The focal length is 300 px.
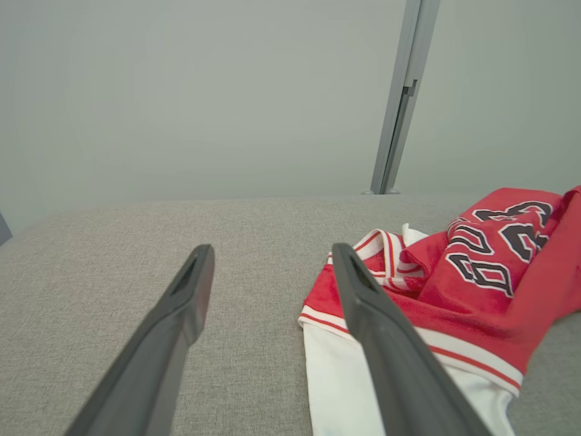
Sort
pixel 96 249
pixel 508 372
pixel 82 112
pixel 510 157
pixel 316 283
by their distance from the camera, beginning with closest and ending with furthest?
pixel 508 372 → pixel 316 283 → pixel 96 249 → pixel 82 112 → pixel 510 157

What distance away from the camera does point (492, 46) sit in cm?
64.8

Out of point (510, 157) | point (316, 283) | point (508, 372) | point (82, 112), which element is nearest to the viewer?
point (508, 372)

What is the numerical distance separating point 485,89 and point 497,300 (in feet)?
2.151

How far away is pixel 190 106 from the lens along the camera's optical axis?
64.1 centimetres

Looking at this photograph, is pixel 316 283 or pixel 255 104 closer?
pixel 316 283

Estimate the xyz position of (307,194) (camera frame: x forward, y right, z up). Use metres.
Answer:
(0.771, 0.044, 0.060)

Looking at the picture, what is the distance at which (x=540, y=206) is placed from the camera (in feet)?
0.984

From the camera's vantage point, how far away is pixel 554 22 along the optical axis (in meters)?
0.631

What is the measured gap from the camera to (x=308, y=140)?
705 millimetres

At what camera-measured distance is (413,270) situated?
253mm

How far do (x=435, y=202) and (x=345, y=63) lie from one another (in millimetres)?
365

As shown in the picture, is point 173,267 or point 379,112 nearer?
point 173,267

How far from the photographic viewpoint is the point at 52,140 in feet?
2.093

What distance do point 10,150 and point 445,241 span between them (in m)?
0.871

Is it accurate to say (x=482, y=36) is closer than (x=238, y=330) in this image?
No

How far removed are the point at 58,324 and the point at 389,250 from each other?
299 millimetres

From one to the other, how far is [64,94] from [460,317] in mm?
775

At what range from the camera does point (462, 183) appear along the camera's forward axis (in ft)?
2.673

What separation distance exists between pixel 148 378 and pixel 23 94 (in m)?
0.795

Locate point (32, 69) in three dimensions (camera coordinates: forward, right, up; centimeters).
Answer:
(56.6, -51.2, 29.7)

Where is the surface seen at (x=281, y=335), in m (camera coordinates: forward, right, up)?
(0.226, -0.007, -0.091)

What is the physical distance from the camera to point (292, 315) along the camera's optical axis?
0.797 feet
